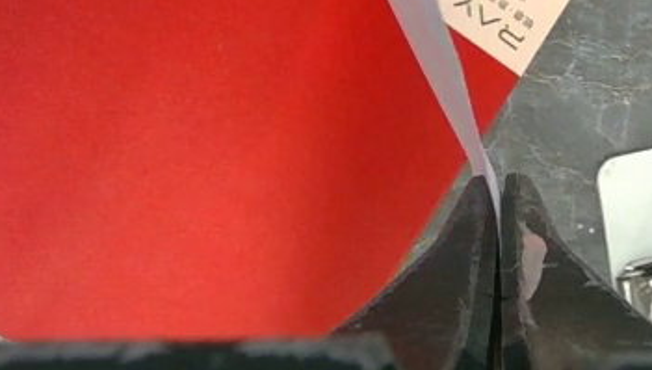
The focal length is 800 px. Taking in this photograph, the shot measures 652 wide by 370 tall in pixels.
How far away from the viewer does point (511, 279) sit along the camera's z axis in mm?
94

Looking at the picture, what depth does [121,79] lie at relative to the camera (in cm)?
36.7

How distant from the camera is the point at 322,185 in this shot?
37.5 cm

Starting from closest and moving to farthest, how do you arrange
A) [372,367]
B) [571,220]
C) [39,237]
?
[372,367] < [39,237] < [571,220]

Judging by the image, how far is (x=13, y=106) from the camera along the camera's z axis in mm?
365

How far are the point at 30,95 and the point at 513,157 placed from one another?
22.0cm

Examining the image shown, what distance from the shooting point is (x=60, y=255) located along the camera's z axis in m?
0.37

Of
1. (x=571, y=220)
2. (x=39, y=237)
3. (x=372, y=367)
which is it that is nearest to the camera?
(x=372, y=367)

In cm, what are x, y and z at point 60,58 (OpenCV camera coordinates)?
(-10.8, -5.4, 36.5)

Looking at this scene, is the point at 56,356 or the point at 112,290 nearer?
the point at 56,356

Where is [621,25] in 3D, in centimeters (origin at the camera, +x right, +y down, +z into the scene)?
(15.9, -8.6, 40.9)

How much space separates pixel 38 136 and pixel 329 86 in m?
0.12

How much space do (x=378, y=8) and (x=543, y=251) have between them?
28.9 cm

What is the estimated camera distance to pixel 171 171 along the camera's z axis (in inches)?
14.54

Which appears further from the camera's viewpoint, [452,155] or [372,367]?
[452,155]

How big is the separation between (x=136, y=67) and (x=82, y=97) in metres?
0.02

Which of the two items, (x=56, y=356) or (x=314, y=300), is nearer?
(x=56, y=356)

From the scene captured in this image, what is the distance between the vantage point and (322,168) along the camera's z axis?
375mm

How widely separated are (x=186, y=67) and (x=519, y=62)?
0.500 ft

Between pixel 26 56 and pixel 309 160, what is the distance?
0.12m

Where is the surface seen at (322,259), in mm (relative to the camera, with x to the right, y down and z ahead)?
(0, 33, 376)

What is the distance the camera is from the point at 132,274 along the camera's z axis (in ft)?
1.22

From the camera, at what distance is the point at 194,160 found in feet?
1.21
